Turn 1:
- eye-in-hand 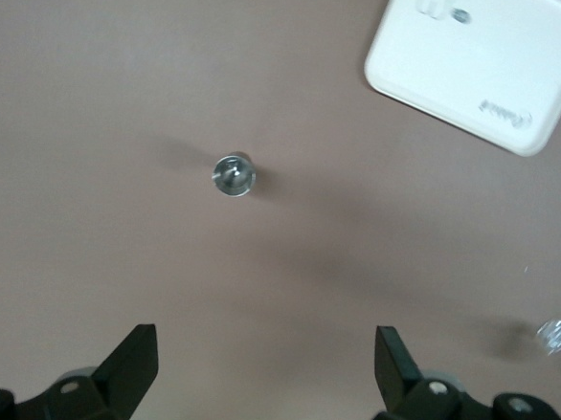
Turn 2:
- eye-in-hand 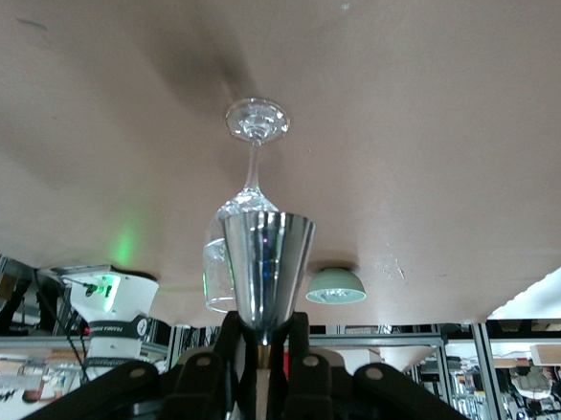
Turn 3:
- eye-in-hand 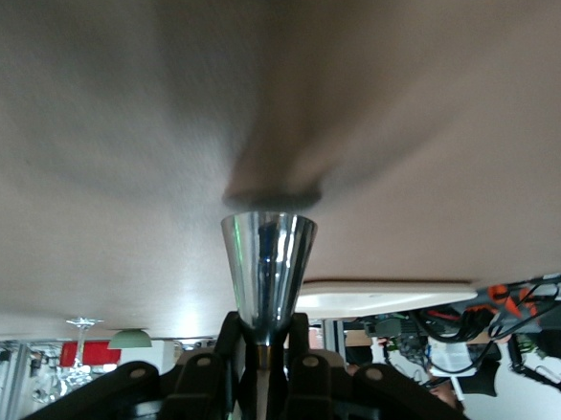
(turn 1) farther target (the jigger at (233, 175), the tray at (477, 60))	tray
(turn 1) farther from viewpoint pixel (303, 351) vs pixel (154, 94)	pixel (303, 351)
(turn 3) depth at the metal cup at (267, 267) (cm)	14
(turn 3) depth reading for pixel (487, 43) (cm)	8
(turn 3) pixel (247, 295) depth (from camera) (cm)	14
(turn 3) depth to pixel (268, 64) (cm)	8
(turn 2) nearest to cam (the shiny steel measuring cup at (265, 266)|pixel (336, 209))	shiny steel measuring cup at (265, 266)
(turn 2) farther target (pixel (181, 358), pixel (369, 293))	pixel (369, 293)
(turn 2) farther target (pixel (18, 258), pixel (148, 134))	pixel (18, 258)
